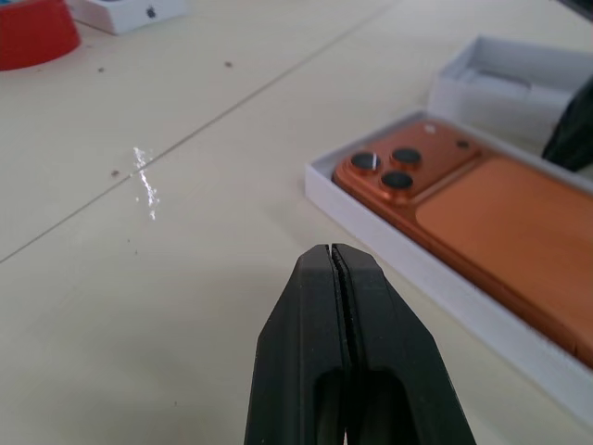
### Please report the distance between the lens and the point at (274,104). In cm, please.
25.8

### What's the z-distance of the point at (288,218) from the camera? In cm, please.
17.3

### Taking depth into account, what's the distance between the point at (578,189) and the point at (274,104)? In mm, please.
184

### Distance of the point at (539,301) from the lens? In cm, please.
11.7

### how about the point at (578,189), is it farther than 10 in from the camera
No.

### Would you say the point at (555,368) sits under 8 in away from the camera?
Yes.

